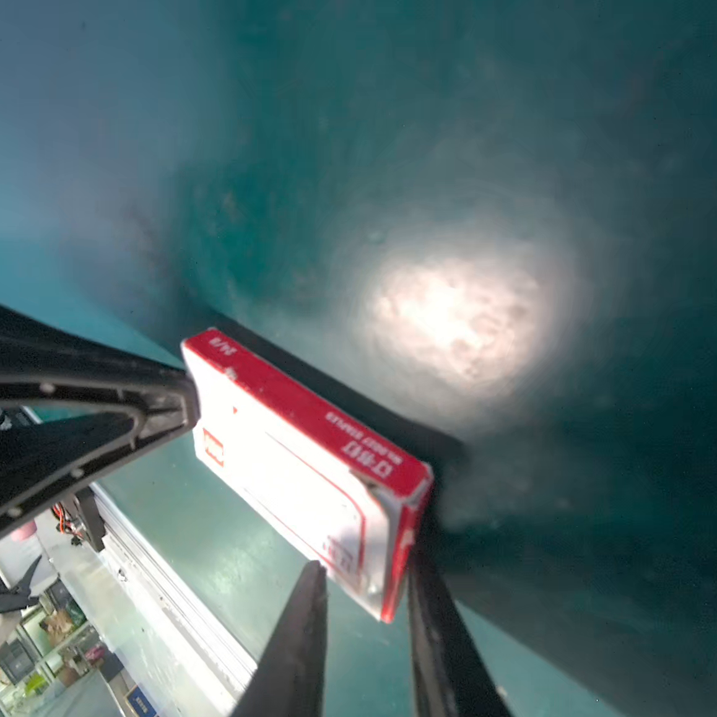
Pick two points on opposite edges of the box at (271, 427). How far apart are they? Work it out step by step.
True size: about 7.0 cm
Opposite edges: (182, 349), (411, 549)
Size in the image = sqrt((411 - 182)^2 + (549 - 349)^2) = 304 px
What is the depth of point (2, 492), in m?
0.097
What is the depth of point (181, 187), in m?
0.101
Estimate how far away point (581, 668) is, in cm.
8.0
